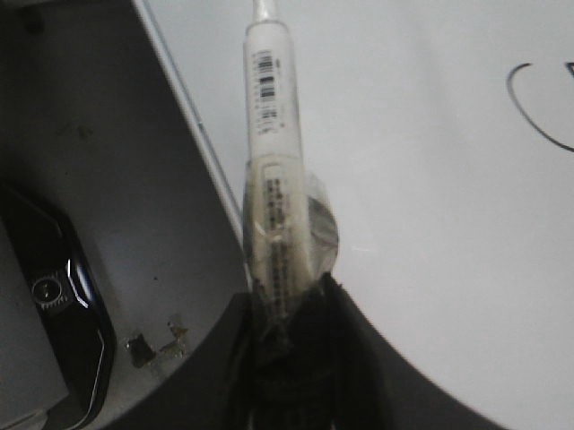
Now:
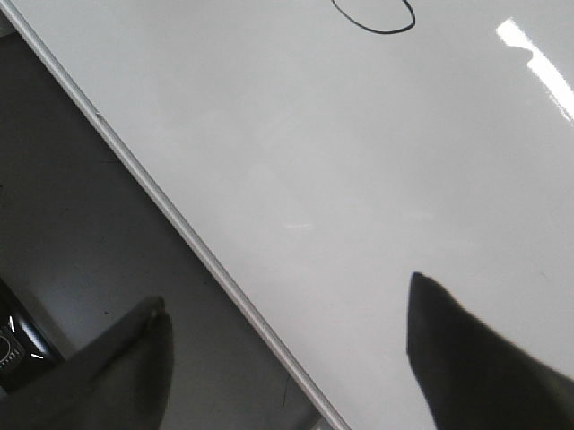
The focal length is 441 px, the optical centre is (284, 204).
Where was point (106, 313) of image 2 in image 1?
[155, 278]
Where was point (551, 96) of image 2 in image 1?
out of view
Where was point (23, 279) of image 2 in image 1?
[91, 224]
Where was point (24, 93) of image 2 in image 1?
[138, 45]
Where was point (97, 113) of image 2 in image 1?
[199, 122]
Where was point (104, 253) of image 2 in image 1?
[169, 221]
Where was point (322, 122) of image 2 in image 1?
[450, 220]
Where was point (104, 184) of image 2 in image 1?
[187, 153]
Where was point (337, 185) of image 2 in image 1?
[445, 295]
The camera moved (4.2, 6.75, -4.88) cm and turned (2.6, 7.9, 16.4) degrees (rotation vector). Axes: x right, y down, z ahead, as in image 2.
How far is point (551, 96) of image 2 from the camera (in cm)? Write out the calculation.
Match in image 1: out of view, so can't triangulate
Depth ≈ 30.0 cm
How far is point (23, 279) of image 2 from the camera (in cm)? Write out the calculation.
Match in image 1: (91, 224)
Lens distortion: small
Corrected for the turn = (91, 224) rotated by (-2.6, -7.9, -16.4) degrees = (31, 313)
Shift in y = 313 - 279 = 34 px
Pixels from centre = 313 - 204 = 109 px
Depth = (focal length · move down - pixels from centre · move ahead) / shift = (441 · 6.75 - 109 · (-4.88)) / 34 = (2976.75 - (-531.92)) / 34 = 3508.67 / 34 = 103.2 cm
